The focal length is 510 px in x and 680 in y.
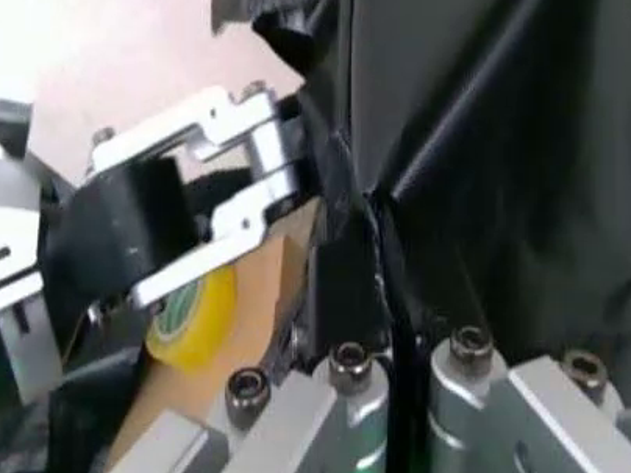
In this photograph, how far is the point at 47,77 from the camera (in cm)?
59.4

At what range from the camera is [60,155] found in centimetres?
67.9

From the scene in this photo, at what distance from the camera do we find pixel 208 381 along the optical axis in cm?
58.2

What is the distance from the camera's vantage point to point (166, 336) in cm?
60.5

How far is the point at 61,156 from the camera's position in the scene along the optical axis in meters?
0.68

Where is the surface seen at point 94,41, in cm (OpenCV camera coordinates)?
(-24.5, -16.2, 55.8)

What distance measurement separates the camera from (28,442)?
0.65 m

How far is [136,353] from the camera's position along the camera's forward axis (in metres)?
0.65

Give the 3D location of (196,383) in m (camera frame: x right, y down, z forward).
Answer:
(-0.140, 0.128, 0.597)

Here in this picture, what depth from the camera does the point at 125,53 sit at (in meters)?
0.56

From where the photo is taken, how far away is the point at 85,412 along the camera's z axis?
2.136 ft
